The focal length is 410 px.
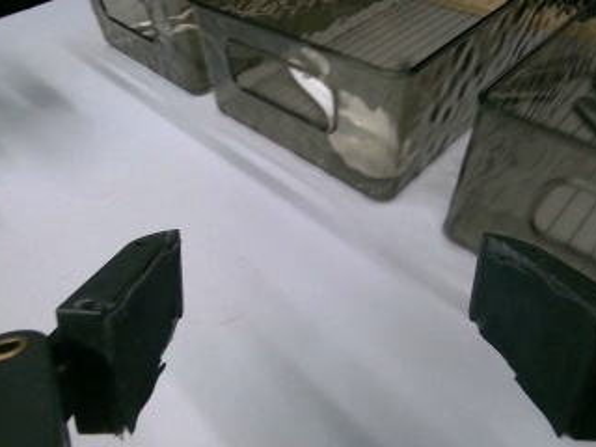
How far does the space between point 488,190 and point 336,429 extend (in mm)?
111

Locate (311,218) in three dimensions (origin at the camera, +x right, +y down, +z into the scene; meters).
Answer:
(0.007, -0.002, 0.216)

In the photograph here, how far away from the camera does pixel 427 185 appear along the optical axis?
0.742 feet

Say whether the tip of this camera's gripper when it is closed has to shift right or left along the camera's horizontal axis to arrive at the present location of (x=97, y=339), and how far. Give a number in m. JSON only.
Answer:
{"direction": "left", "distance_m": 0.037}

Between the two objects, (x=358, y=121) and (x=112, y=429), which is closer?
(x=112, y=429)

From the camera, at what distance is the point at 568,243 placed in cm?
19.7

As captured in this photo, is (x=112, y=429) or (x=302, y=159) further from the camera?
(x=302, y=159)

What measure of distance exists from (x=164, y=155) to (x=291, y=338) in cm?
15.3

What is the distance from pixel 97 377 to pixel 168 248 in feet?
0.098

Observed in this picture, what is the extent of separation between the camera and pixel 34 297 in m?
0.196

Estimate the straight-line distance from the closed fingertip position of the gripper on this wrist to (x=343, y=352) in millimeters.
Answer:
74

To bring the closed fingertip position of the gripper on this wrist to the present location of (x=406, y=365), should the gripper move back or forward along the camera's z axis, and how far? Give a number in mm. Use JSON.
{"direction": "forward", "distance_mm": 50}

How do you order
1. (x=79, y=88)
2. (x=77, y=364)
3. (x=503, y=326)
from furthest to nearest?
(x=79, y=88) → (x=503, y=326) → (x=77, y=364)

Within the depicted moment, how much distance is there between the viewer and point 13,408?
0.159 ft

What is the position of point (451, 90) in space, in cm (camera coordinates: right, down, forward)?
(7.7, -6.7, 20.4)

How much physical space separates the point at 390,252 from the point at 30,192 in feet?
0.723

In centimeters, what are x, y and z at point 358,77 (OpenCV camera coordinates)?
(2.6, -6.4, 17.7)

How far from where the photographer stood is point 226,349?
0.172 metres

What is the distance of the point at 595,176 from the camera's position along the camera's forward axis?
0.134 meters

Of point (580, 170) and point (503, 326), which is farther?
point (580, 170)

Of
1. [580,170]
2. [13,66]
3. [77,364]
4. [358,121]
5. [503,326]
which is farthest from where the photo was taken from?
[13,66]

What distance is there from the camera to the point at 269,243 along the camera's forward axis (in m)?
0.208

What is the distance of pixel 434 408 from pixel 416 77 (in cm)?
13.2

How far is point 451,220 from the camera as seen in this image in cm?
19.4

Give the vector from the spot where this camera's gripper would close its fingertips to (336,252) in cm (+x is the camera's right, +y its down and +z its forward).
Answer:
(1.3, 0.8, 8.8)

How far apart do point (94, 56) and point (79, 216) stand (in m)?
0.209

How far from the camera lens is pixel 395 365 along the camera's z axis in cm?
16.3
